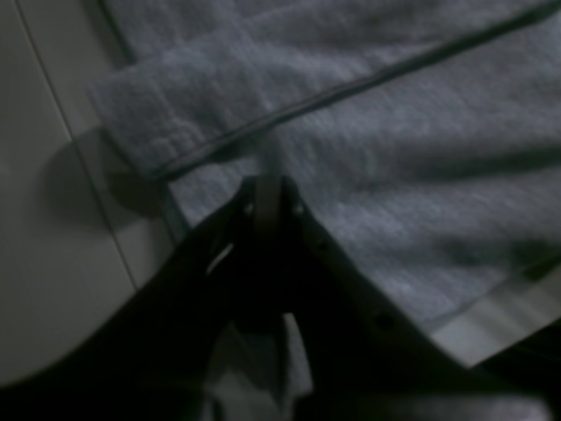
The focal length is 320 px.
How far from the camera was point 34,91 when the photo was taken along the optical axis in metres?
0.114

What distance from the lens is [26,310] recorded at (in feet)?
0.377

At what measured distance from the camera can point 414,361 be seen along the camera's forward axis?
0.054m

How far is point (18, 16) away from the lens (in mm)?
113

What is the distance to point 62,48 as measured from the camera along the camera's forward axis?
0.115m

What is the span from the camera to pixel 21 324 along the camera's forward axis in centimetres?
11.5

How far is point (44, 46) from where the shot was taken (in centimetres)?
11.4

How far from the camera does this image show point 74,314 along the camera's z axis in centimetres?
11.7
